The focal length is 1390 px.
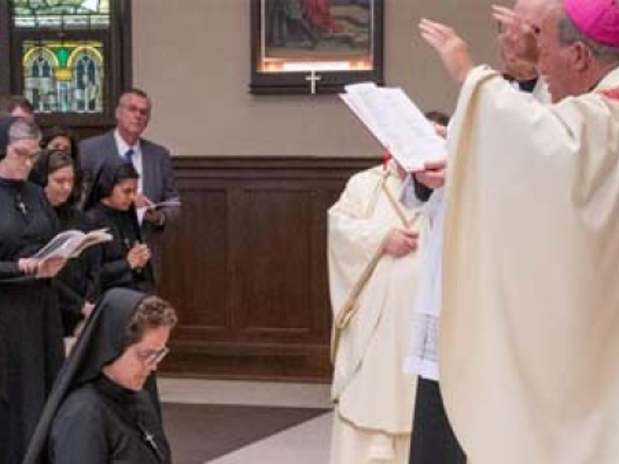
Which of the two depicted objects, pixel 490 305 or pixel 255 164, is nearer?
pixel 490 305

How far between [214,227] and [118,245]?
9.49ft

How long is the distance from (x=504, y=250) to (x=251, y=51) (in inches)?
258

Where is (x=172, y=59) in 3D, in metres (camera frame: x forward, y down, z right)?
(9.53, -1.18, -0.94)

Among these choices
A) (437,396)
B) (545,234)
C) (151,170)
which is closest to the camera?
(545,234)

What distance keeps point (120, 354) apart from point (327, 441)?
3956mm

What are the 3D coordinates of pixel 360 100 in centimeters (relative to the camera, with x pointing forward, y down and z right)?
(363, -34, 13)

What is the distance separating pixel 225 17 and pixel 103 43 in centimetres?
98

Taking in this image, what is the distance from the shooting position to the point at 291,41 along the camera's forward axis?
30.7 ft

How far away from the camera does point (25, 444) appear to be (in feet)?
19.2

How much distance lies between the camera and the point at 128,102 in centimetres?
816

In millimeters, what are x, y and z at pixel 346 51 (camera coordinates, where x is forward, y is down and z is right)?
(9284, -1206, 248)

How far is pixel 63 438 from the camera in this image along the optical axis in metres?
3.33

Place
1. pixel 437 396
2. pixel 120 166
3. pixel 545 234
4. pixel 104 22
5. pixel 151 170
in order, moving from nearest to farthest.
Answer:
pixel 545 234
pixel 437 396
pixel 120 166
pixel 151 170
pixel 104 22

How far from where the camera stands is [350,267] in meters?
5.70

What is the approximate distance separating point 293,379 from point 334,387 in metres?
3.19

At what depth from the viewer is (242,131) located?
9.46 m

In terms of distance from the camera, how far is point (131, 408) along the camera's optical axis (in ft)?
11.7

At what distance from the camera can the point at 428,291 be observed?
3585 millimetres

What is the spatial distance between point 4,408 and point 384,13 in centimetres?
442

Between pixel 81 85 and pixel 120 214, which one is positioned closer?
pixel 120 214

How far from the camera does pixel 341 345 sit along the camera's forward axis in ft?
19.2

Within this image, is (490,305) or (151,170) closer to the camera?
(490,305)
